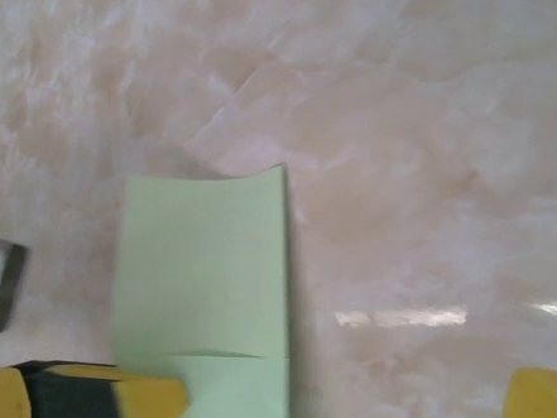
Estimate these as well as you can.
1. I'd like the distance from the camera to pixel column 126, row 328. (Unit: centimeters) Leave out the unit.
31.0
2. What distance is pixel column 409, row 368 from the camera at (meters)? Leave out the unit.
0.214
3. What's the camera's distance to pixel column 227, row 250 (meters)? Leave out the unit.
0.273
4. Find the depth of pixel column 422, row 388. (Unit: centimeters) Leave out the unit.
21.0
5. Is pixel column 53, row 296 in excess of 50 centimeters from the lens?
no
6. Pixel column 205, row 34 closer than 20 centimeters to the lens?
no
